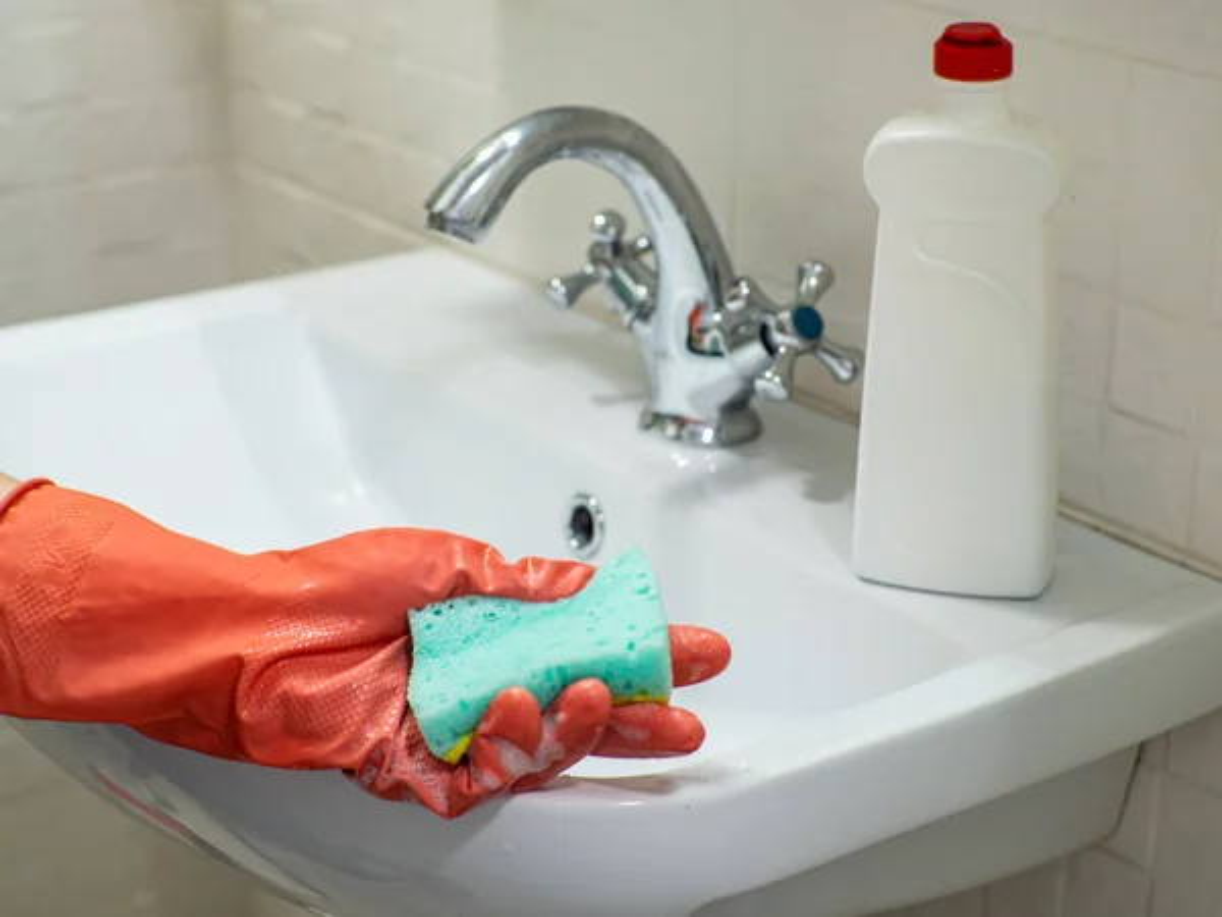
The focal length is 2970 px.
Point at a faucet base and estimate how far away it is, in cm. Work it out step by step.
Location: (703, 428)
Edge pixels: (640, 424), (762, 430)
Apparent size = sqrt((762 - 640)^2 + (430 - 424)^2) = 122 px
True size: about 5.6 cm
Distance from the camera = focal length * true size / apparent size = 2970 * 5.6 / 122 = 136.3 cm
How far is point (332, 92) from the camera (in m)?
1.741
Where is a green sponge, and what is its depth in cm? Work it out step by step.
Location: (536, 651)
Edge pixels: (408, 685), (664, 618)
Apparent size = sqrt((664 - 408)^2 + (685 - 618)^2) = 265 px
True size: about 9.1 cm
Distance from the camera = focal length * true size / apparent size = 2970 * 9.1 / 265 = 102.0 cm
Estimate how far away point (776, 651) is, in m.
1.268
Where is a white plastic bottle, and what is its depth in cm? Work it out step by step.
Location: (960, 341)
Edge pixels: (956, 594), (968, 23)
Apparent size = sqrt((968 - 956)^2 + (594 - 23)^2) = 571 px
True size: about 22.3 cm
Distance from the camera = focal length * true size / apparent size = 2970 * 22.3 / 571 = 116.0 cm
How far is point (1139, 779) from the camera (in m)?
1.241
